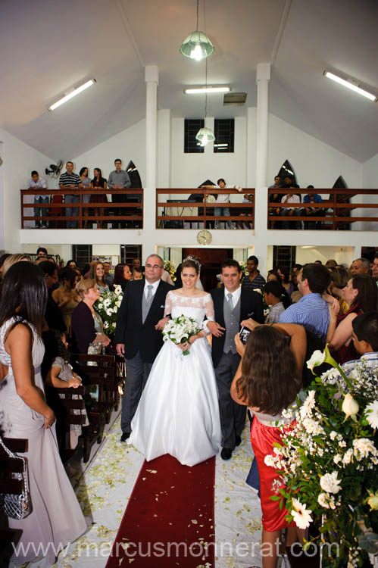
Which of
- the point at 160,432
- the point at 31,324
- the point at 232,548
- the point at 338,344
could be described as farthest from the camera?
the point at 160,432

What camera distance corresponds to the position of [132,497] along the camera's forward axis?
3117mm

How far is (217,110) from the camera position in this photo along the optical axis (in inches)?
564

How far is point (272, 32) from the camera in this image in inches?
381

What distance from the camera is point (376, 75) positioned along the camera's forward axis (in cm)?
841

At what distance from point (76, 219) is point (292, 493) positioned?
10716mm

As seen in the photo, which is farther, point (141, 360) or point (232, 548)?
point (141, 360)

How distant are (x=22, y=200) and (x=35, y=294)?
9835 millimetres

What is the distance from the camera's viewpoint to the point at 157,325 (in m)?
3.97

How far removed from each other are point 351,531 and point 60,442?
8.48 ft

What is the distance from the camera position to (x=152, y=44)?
10203 millimetres

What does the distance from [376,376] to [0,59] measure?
9.10 metres

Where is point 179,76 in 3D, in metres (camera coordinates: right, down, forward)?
(-0.28, -6.51, 11.87)

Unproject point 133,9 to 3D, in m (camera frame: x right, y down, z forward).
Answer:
(-1.28, -6.35, 8.77)

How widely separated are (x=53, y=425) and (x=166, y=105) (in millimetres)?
13862

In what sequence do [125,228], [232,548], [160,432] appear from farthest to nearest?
[125,228] → [160,432] → [232,548]

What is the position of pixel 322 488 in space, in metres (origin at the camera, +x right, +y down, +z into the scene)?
(0.47, 0.72, 1.34)

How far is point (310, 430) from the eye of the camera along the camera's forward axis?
1.46 m

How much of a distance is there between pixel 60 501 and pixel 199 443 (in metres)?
1.52

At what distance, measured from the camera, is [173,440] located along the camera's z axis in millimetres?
3684

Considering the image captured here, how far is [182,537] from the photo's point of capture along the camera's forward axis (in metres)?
2.65

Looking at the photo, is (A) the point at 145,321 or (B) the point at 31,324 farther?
(A) the point at 145,321

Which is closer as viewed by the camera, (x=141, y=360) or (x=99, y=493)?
(x=99, y=493)
